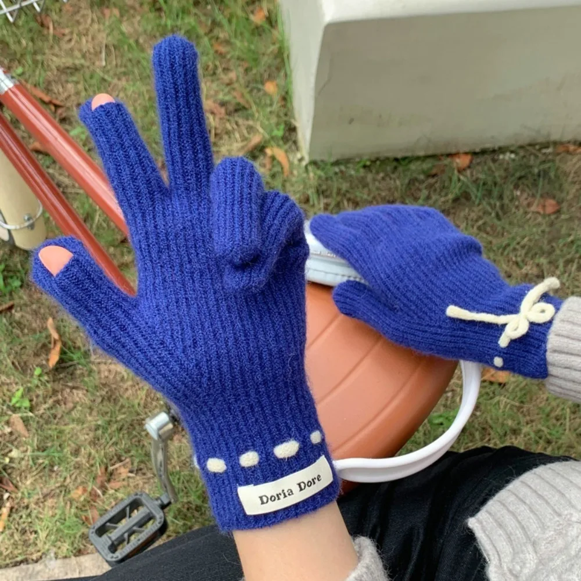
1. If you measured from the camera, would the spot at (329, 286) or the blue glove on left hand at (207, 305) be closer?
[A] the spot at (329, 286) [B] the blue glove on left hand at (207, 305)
B
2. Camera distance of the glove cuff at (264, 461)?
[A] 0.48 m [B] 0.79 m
A
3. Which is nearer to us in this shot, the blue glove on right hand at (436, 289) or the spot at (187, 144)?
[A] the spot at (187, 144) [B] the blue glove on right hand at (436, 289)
A
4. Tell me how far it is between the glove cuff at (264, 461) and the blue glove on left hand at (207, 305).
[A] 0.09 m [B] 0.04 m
A
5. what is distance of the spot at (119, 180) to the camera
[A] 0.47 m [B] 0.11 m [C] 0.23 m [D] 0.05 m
A
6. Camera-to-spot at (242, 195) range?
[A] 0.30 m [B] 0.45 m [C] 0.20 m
B
